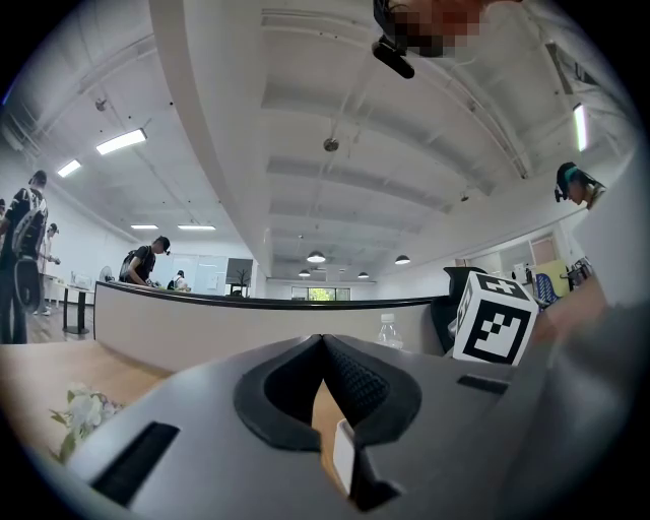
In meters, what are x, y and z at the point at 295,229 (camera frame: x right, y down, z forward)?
(-0.873, -1.079, 5.051)

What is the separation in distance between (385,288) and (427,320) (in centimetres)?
593.3

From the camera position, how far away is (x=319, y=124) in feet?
6.60

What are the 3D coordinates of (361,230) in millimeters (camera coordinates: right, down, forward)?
(1382, -1072, 5136)

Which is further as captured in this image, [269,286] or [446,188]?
[269,286]

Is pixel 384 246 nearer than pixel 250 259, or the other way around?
pixel 250 259

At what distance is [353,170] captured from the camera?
3.03 meters

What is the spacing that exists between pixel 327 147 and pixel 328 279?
16.758 feet

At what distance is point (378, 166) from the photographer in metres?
2.84

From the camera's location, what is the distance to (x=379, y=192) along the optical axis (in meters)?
3.50

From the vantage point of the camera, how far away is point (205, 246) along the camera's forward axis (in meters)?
4.35

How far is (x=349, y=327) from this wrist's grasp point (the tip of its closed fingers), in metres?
0.41

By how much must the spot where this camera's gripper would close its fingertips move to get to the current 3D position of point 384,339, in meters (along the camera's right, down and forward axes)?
(0.139, 0.129, 0.207)

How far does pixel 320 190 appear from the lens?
11.621 ft

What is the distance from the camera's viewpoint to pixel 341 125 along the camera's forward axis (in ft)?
6.54

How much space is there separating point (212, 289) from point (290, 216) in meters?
3.29

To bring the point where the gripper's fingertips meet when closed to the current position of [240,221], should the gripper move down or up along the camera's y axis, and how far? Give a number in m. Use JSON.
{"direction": "up", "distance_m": 0.667}

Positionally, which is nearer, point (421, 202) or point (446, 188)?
point (446, 188)

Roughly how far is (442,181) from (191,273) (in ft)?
24.66

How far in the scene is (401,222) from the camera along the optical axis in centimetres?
481.1

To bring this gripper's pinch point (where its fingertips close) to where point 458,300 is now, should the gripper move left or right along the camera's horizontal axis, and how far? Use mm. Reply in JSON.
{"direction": "right", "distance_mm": 599}

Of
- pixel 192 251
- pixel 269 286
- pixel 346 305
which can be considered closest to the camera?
pixel 346 305

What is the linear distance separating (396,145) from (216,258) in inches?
219.09

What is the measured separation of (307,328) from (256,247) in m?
3.55

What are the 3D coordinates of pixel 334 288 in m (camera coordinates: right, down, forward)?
(0.567, 1.165, 6.287)

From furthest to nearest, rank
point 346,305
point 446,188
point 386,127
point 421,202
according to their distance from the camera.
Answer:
point 421,202 > point 446,188 > point 386,127 > point 346,305

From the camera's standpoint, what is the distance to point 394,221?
15.583ft
